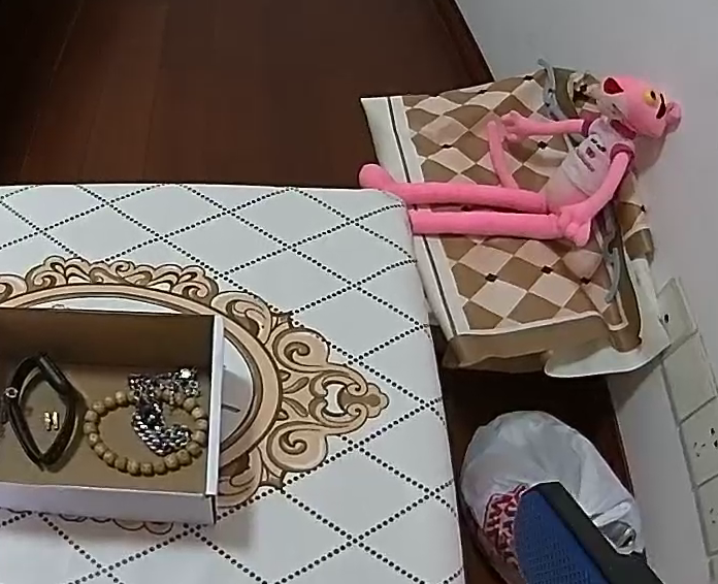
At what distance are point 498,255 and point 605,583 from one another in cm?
80.1

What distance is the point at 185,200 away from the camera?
0.54 meters

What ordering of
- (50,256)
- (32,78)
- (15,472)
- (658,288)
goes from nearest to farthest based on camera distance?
1. (15,472)
2. (50,256)
3. (658,288)
4. (32,78)

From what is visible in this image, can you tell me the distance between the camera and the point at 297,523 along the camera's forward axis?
1.304 feet

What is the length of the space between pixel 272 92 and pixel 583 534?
135.2 cm

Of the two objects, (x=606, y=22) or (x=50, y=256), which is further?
(x=606, y=22)

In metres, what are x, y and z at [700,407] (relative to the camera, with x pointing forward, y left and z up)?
(0.711, -0.436, -0.138)

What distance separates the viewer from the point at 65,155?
1146 millimetres

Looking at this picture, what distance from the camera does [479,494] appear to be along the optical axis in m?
0.79

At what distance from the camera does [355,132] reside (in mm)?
1306

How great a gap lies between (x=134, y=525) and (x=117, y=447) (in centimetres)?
5.7

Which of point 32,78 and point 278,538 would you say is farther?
point 32,78

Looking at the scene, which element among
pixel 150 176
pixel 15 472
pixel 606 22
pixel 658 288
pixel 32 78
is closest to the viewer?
pixel 15 472

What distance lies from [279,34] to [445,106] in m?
0.68

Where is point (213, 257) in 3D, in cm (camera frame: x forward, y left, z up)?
(50.6, 11.8, 2.8)

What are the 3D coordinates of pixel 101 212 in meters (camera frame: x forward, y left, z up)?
(0.514, 0.220, 0.070)

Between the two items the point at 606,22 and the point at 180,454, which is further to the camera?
the point at 606,22

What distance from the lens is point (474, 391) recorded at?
0.96 m

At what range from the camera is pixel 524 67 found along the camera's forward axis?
120.3 centimetres

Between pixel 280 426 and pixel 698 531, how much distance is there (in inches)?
23.30

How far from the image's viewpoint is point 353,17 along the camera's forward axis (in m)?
1.58

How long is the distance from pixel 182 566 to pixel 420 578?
155 mm

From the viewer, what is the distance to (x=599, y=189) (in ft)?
2.55
